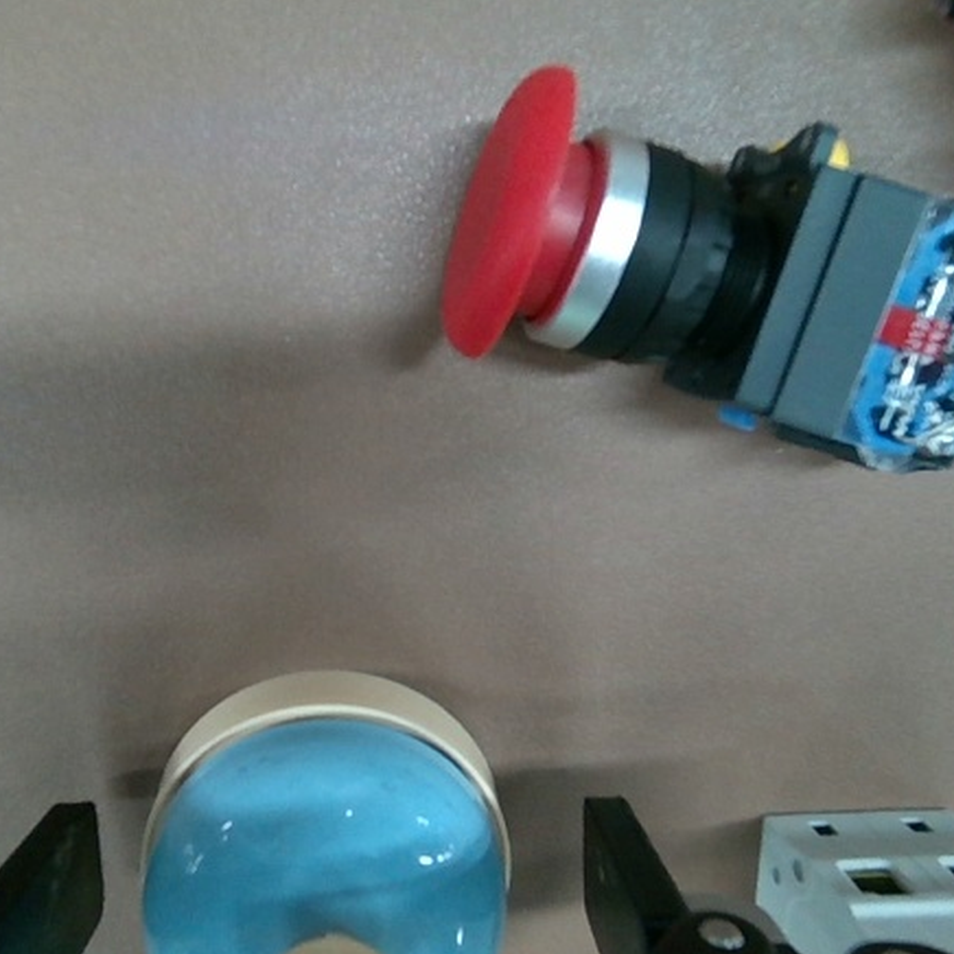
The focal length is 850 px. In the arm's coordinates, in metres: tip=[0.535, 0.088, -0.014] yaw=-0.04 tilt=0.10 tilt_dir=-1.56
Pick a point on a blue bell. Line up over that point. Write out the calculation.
Blue bell: pixel (329, 869)
Where the gripper would land: (340, 816)
Offset right in the picture: about 0.000 m
Offset up in the picture: about 0.017 m (measured in the arm's xy plane; from this camera angle, the point appears below the landing spot)
Picture right, in the arm's axes = (cos(yaw), sin(yaw)) = (cos(-0.04), sin(-0.04)) = (0.999, -0.040)
Picture up, in the arm's axes = (-sin(yaw), cos(yaw)) = (0.040, 0.999)
Move = offset right * picture right + offset up * picture up = 0.000 * (0.999, -0.040) + 0.017 * (0.040, 0.999) = (0.001, 0.017) m
New position = tip + move = (0.535, 0.088) + (0.001, 0.017) = (0.536, 0.105) m
Length of the move = sqrt(0.001^2 + 0.017^2) = 0.017 m
Lined up to begin with (within 0.02 m)? 0.017 < 0.02, so yes
